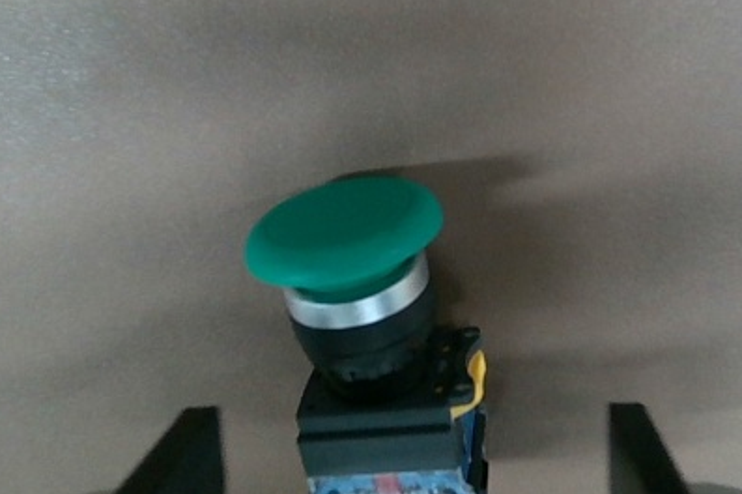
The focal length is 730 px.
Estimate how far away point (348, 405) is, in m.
0.146
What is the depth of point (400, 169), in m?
0.155
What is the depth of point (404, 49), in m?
0.146
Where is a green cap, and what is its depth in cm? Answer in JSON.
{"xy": [342, 240], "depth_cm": 14.0}
